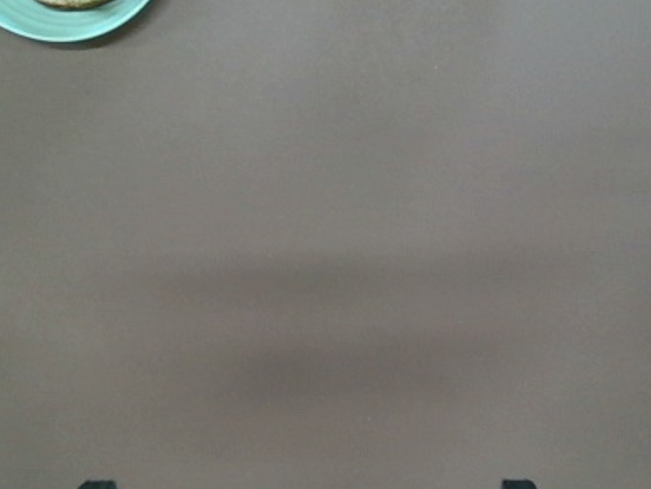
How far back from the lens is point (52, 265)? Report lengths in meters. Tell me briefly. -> Maybe 0.585 m.
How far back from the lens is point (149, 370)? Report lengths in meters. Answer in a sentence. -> Its depth is about 0.600 m.
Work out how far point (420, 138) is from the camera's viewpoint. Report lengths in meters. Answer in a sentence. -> Its depth is about 0.549 m.
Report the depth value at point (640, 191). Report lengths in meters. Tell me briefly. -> About 0.549 m from the camera.
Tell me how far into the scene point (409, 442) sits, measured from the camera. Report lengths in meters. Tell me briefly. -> 0.602 m, roughly.
